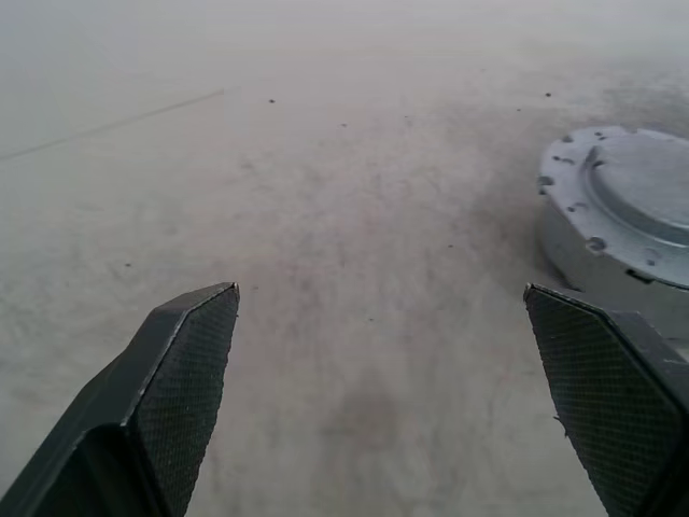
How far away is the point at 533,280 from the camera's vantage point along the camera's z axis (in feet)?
0.55

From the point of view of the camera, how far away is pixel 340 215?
0.633ft

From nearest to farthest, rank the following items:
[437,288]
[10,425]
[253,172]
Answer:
[10,425], [437,288], [253,172]

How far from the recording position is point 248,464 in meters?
0.12

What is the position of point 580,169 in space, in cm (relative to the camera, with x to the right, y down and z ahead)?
(9.4, -3.7, 16.8)

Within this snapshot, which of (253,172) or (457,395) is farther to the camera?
(253,172)

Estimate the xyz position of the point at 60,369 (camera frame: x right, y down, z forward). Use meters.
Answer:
(-0.095, 0.036, 0.140)

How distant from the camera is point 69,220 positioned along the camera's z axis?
0.20 metres

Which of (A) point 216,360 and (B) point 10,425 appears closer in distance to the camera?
(A) point 216,360

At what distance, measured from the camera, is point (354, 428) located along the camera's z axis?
4.93 inches

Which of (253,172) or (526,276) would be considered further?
(253,172)

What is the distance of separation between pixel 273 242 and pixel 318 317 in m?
0.04

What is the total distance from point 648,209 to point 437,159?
0.348ft

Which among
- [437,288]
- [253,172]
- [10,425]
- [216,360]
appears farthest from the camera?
[253,172]

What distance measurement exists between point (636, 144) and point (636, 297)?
0.07 meters

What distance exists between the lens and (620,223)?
144mm

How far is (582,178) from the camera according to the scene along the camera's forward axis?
0.537ft

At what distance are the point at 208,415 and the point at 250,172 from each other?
155 mm

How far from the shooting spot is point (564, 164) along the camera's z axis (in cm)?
17.3

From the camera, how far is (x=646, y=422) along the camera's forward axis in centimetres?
6.3

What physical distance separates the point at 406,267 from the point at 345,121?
120 millimetres

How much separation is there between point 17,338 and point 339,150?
0.541 ft

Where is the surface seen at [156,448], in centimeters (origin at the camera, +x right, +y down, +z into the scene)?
(-2.8, 2.7, 6.2)
